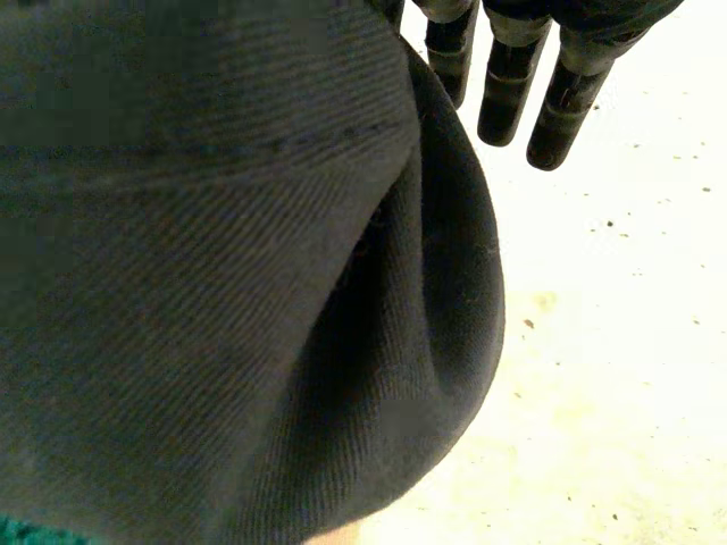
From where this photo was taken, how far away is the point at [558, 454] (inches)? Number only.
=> 19.3
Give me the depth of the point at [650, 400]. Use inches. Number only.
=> 19.0
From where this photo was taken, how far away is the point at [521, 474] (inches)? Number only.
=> 19.5
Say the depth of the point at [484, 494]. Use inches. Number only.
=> 19.6
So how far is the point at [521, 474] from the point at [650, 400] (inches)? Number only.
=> 6.3
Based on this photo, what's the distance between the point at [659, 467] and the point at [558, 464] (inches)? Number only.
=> 4.1
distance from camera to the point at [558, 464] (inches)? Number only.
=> 19.3
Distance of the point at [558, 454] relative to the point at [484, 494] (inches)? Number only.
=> 3.7
